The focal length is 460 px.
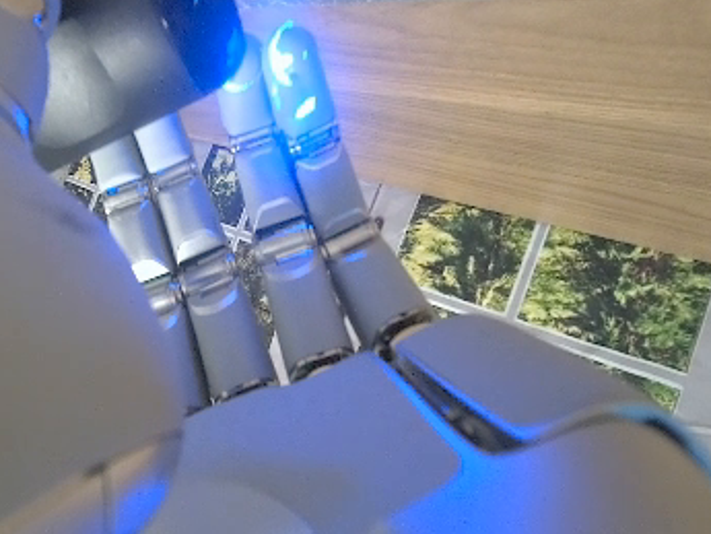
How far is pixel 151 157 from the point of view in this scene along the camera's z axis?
0.132 meters

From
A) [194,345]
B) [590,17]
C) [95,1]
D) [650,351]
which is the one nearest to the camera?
[95,1]

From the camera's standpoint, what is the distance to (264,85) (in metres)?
0.129

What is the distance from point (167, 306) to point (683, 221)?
367 mm

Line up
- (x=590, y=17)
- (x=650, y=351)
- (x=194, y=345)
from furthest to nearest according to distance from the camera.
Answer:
(x=650, y=351) > (x=590, y=17) > (x=194, y=345)

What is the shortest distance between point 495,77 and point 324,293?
22.7 centimetres

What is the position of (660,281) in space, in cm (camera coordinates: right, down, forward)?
(22.0, 1.1, 42.7)

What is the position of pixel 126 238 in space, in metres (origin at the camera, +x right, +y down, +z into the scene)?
(-0.069, -0.008, 0.127)

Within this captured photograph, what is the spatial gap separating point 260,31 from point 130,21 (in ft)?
0.881

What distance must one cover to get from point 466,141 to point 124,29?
31.4cm

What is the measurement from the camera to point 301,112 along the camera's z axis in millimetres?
126

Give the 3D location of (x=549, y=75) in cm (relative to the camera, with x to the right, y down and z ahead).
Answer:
(9.8, -9.5, 28.7)

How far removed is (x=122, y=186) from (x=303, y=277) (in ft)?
0.205

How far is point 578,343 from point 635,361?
3.6 centimetres

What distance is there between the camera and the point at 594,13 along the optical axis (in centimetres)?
24.1

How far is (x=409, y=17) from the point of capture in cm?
28.0

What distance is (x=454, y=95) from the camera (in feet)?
1.101

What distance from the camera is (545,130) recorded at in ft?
1.101

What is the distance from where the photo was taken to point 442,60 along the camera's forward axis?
1.007 ft

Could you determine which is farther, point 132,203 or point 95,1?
point 132,203

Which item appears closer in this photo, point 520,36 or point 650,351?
point 520,36

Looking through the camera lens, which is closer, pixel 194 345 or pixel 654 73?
pixel 194 345

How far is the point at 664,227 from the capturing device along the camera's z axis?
39.6 centimetres
